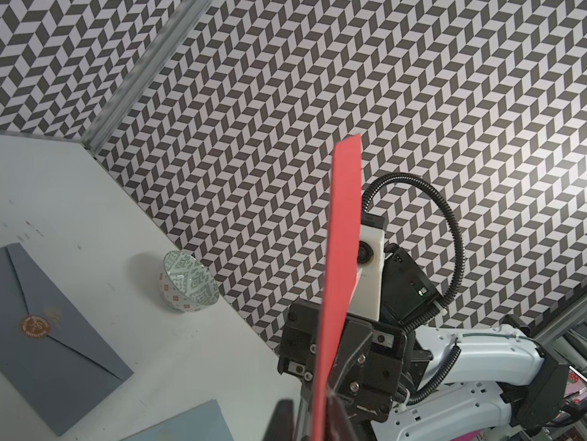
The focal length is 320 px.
How wide should I open the fingers to get around the patterned bowl? -> 0.108 meters.
Estimate how far from the lens the patterned bowl is. -> 0.602 meters.
what depth is the envelope at (x=17, y=315) at -> 0.373 meters.
